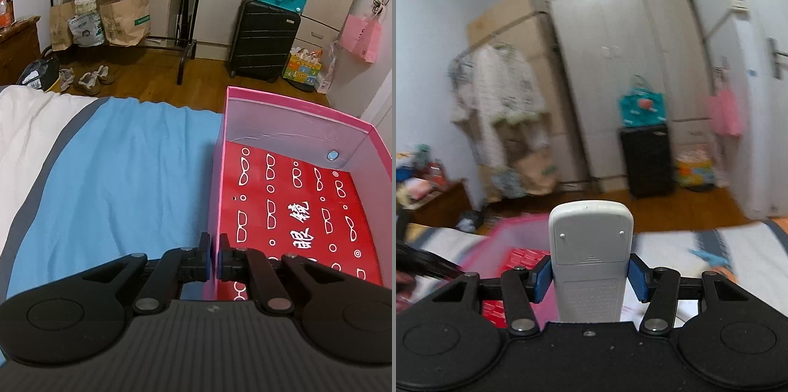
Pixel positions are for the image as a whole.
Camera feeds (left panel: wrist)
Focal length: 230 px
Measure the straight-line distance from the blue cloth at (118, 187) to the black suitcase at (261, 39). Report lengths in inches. approx 50 in
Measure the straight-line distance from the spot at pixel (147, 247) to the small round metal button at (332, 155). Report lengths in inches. approx 11 in
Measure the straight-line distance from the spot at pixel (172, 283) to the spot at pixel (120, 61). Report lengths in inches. approx 62 in
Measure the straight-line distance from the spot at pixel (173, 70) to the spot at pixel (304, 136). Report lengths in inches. approx 48 in
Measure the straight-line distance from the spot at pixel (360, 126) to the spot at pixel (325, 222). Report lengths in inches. approx 5 in
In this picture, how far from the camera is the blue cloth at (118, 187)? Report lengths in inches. Depth: 10 in.
